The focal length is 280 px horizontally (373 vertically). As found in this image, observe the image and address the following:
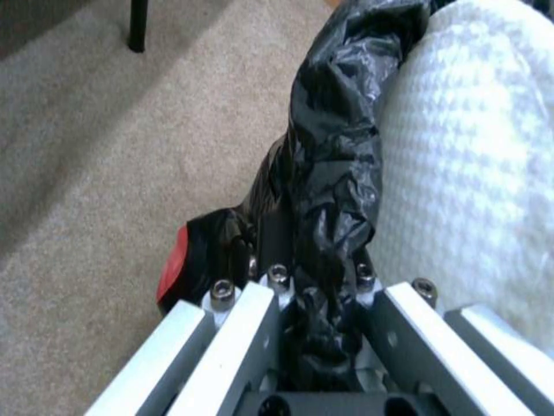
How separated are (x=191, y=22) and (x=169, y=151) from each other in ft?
0.82

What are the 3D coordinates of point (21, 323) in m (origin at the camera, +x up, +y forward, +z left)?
(-0.092, 0.296, 0.269)

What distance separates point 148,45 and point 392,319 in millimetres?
552

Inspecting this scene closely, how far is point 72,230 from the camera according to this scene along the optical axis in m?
0.35

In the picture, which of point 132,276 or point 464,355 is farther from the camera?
point 132,276

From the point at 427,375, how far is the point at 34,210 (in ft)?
1.39

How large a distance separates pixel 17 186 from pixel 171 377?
395 mm

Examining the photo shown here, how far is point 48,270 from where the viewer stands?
12.71 inches

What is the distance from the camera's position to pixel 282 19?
74.1 cm

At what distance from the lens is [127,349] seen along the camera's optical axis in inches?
13.13

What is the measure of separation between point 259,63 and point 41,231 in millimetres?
468

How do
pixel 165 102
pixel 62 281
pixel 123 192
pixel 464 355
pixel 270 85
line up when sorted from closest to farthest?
pixel 464 355
pixel 62 281
pixel 123 192
pixel 165 102
pixel 270 85

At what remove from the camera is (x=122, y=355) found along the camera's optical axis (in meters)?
0.33

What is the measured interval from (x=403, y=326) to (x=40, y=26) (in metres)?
0.56

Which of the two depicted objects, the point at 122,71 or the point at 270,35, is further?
the point at 270,35

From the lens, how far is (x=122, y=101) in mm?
440

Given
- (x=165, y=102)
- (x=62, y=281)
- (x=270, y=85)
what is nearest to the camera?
(x=62, y=281)

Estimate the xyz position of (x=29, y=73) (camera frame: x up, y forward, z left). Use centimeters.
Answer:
(13.8, 38.7, 34.1)

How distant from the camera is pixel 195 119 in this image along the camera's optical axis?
0.50 meters

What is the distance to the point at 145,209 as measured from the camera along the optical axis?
399 mm

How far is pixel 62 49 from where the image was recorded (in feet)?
1.38

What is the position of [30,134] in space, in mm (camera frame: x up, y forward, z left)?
(69, 362, 318)

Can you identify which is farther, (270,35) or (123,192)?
(270,35)
